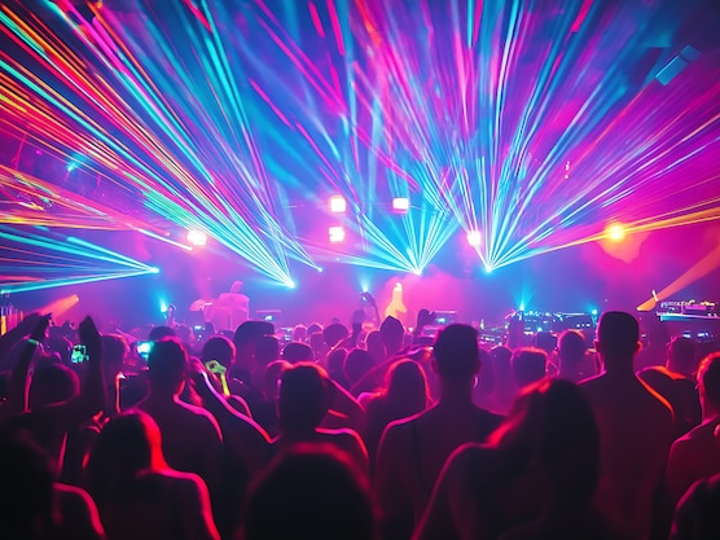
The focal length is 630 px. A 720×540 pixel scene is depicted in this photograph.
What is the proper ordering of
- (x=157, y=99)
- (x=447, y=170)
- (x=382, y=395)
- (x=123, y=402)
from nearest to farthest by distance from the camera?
(x=382, y=395) → (x=123, y=402) → (x=157, y=99) → (x=447, y=170)

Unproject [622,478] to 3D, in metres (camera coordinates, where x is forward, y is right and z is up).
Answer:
(3.30, 1.39, -1.11)

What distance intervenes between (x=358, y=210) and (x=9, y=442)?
1852cm

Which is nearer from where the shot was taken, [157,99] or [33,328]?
[33,328]

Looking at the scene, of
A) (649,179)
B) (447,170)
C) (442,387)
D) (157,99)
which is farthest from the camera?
(447,170)

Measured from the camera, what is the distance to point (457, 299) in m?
21.6

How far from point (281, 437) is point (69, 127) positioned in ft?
31.5

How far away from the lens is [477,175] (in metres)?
17.4

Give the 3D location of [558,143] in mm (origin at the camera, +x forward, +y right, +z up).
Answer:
(14252, 4549, 2903)

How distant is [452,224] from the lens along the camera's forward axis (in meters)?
20.6

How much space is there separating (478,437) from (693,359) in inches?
141

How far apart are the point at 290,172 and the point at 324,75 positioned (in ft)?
27.8

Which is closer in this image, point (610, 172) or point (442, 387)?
point (442, 387)

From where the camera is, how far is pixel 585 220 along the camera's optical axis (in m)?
17.8

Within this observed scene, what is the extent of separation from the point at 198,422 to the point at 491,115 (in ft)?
36.1

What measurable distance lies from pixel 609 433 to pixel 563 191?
1446 cm

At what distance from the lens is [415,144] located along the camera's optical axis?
15.4 m

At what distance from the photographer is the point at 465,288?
21507 millimetres

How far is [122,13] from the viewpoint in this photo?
7.75m

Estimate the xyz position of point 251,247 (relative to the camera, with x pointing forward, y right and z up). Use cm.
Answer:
(2088, -358, 73)

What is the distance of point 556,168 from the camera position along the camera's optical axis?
52.4 feet

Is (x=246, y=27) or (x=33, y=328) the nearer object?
(x=33, y=328)

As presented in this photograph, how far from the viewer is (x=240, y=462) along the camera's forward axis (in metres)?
3.52
